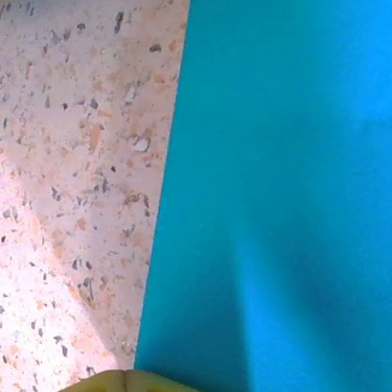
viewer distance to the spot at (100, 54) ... 103 mm.
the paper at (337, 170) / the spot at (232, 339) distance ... 32 mm.
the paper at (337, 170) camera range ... 70 mm.
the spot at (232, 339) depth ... 79 mm.
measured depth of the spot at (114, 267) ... 99 mm.
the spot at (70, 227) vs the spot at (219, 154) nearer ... The spot at (219, 154).
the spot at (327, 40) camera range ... 71 mm.
